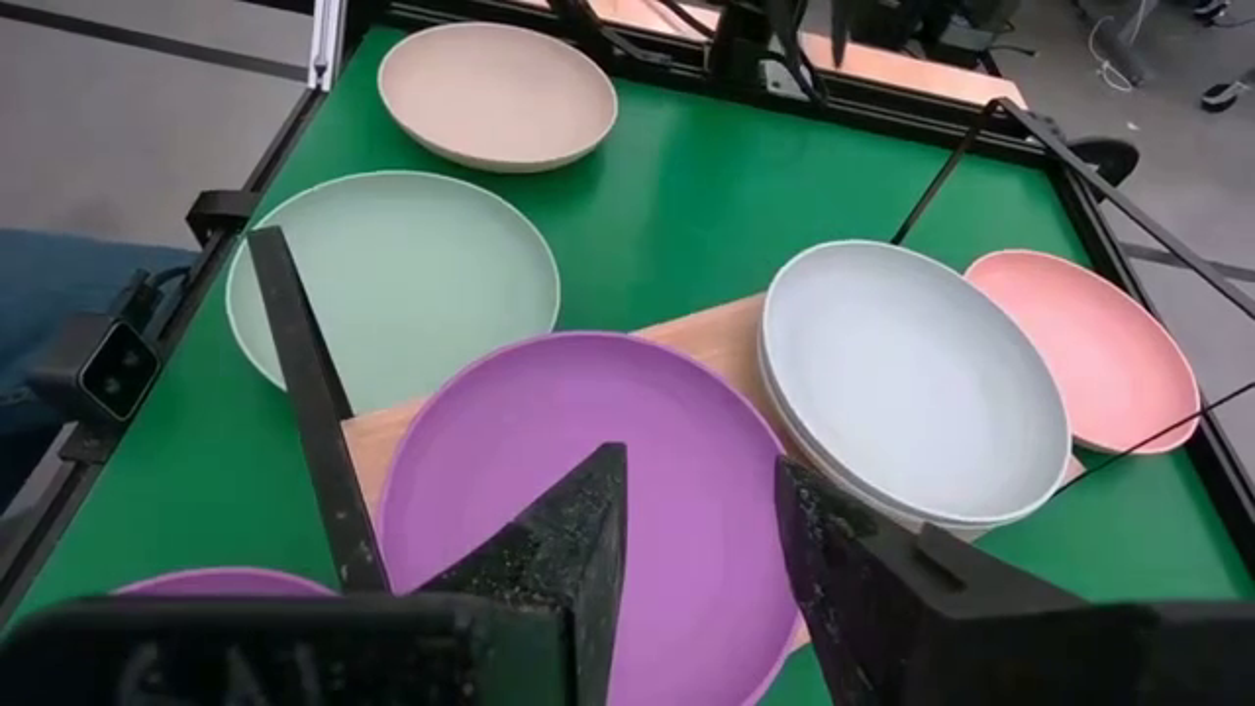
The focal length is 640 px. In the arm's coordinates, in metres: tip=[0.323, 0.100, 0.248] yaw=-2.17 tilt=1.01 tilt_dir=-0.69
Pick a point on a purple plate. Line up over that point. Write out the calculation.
Purple plate: at (573, 391)
Spot straight below the gripper: (581, 698)
Gap right in the image ≈ -0.016 m
Gap up in the image ≈ 0.138 m
Image right, in the arm's axes = (cos(yaw), sin(yaw)) = (cos(-2.17), sin(-2.17)) = (-0.564, -0.826)
Image up, in the arm's axes = (-sin(yaw), cos(yaw)) = (0.826, -0.564)
Move = gap right × image right + gap up × image up = -0.016 × (-0.564, -0.826) + 0.138 × (0.826, -0.564) = (0.123, -0.065) m
Target = tip + move = (0.323, 0.100) + (0.123, -0.065) = (0.446, 0.035) m
Length of the move = √(0.123² + (-0.065)²) = 0.139 m
Lined up already (within 0.02 m)? 0.139 ≥ 0.02, so no
